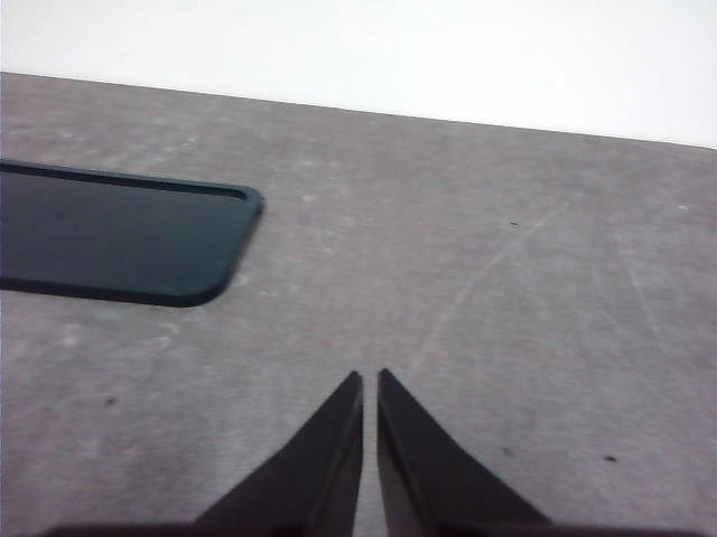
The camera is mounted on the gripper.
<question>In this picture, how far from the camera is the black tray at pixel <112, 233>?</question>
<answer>36.6 cm.</answer>
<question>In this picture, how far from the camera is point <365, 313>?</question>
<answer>32.6 cm.</answer>
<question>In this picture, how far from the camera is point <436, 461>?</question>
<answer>8.1 cm.</answer>
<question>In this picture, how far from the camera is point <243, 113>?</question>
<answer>62.8 cm.</answer>
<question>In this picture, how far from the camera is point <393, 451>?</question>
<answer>9.1 cm.</answer>
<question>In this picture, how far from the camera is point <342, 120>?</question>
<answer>64.7 cm.</answer>
